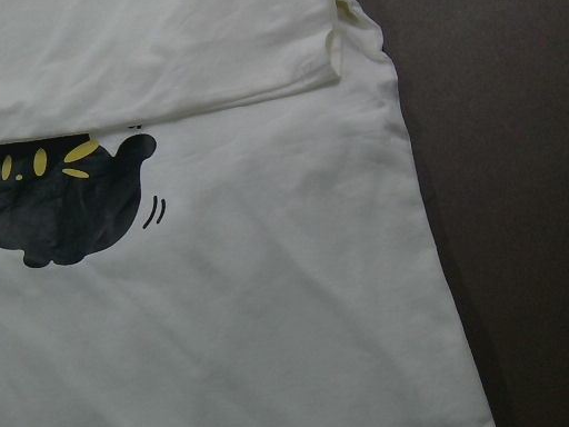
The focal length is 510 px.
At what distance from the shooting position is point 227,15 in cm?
33.4

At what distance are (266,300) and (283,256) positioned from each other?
26 mm

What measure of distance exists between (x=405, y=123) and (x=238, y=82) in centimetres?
10.7

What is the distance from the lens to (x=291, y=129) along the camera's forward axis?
302 millimetres

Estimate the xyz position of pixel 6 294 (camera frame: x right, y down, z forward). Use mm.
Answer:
(-186, 54, 337)

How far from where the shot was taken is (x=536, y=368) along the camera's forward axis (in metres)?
0.239

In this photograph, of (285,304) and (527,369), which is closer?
(527,369)

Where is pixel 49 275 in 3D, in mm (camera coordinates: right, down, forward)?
(-153, 40, 330)

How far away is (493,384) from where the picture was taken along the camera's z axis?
243mm

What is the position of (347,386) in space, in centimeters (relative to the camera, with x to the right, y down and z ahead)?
(3.2, 8.8, 26.0)

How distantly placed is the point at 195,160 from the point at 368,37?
12.5 cm

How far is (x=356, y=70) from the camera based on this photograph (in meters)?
0.298

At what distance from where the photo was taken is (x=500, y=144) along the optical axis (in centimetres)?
26.6

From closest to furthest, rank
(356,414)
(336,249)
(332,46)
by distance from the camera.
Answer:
(356,414) < (336,249) < (332,46)

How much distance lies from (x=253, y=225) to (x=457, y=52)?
0.146 m

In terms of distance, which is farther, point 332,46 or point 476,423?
point 332,46

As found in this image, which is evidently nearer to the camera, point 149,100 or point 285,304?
point 285,304

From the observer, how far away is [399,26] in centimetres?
29.7

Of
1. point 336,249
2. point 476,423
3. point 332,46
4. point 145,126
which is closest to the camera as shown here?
point 476,423

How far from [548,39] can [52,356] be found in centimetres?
33.6

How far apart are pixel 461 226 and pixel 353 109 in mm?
87

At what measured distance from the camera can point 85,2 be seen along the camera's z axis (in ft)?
1.232

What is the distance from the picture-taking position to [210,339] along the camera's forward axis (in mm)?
286
